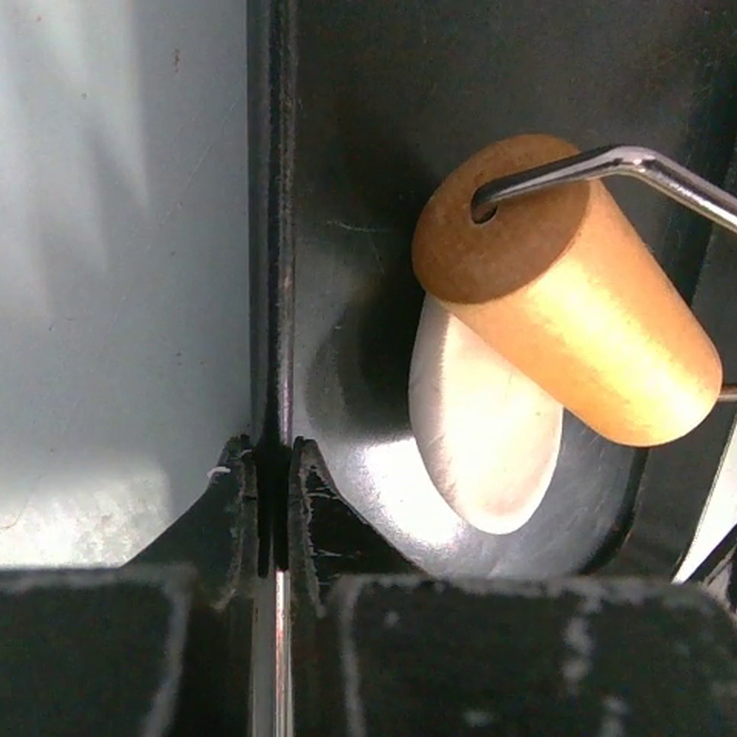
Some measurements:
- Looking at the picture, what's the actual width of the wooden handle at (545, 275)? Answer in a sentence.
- I'd say 0.035 m.
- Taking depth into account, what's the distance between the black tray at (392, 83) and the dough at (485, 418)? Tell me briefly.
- Around 0.085 m, point to point.
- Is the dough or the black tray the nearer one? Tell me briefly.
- The black tray.
